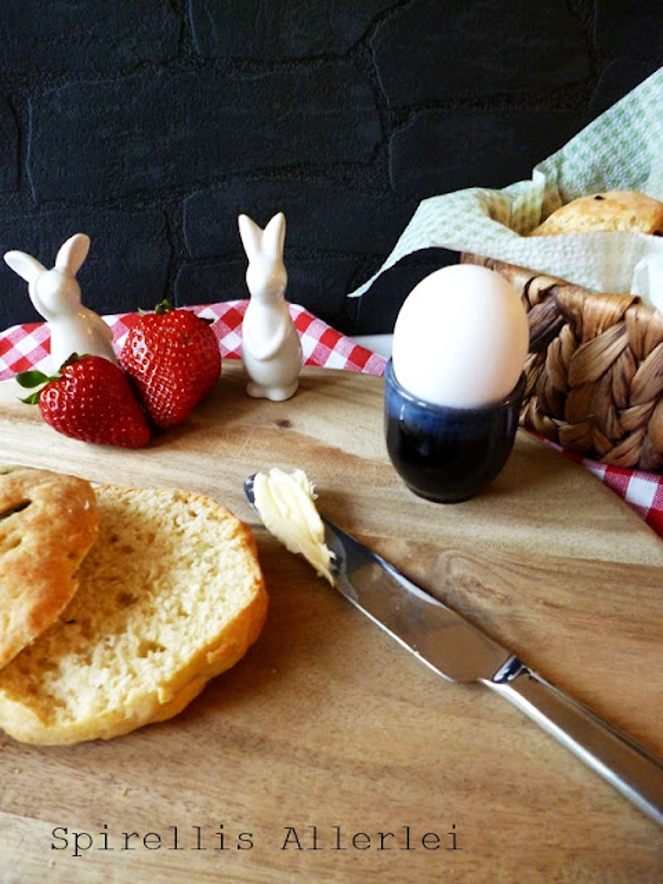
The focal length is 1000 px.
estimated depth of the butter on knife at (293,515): 33.5 centimetres
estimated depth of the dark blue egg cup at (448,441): 32.4 centimetres
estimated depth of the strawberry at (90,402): 35.8 centimetres
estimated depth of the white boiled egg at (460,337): 30.3 centimetres
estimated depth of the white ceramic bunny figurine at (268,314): 38.3 centimetres
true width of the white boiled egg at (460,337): 4.4 centimetres
